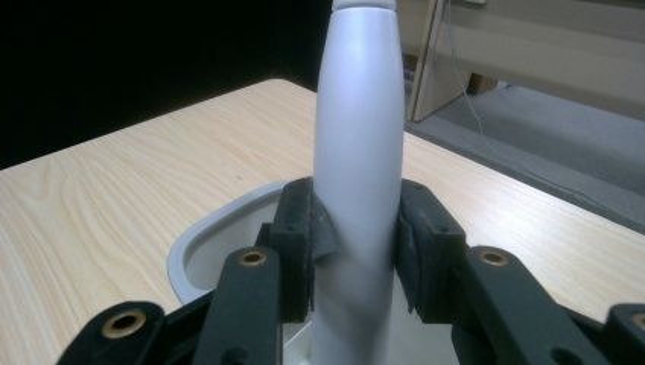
Can you tell how far the toothbrush located at column 356, row 151 is from the camera? Answer in a sentence. -> It's roughly 8.6 cm from the lens.
Can you tell how far pixel column 384, row 326 is from the camera? Answer in a sentence. -> It's roughly 9.7 cm from the lens.
Can you tell how far pixel column 569, row 31 is from the camera? Answer in a sentence. -> It's roughly 124.4 cm from the lens.
